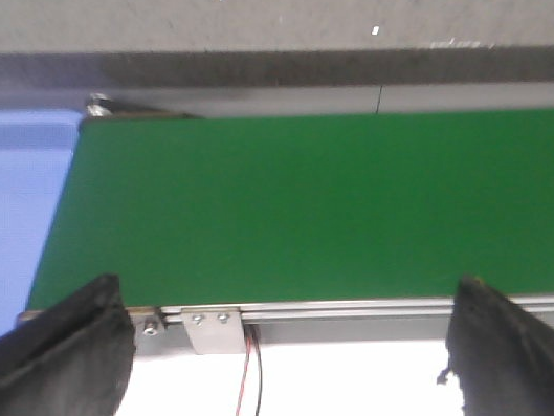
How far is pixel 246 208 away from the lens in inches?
13.07

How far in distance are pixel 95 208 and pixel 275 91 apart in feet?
0.56

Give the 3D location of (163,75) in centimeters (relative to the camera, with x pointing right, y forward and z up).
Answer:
(-8.9, 40.6, 10.4)

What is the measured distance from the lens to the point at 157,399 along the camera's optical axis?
1.086 ft

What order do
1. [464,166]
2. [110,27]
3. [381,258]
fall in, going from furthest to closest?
[110,27], [464,166], [381,258]

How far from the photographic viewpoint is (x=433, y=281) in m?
0.30

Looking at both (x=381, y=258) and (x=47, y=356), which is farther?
(x=381, y=258)

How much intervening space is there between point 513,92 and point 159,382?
1.141 feet

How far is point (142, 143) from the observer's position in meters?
0.37

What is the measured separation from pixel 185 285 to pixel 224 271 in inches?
0.92

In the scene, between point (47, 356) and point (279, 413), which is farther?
point (279, 413)

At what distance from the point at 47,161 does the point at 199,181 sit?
0.18 meters

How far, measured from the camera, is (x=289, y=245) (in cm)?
31.5

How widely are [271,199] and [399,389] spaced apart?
146mm

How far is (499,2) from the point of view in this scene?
0.41 meters

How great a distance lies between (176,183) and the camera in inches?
13.58

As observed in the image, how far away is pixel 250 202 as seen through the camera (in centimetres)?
33.4

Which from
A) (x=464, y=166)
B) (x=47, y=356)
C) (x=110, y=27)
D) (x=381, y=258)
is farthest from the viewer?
(x=110, y=27)

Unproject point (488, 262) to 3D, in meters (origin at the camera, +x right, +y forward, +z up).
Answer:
(0.126, 0.303, -0.032)

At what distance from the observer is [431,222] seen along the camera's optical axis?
321 mm

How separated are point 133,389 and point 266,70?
0.25 meters

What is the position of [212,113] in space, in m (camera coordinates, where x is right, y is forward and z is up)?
(-0.055, 0.437, 0.080)

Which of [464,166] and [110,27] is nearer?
[464,166]
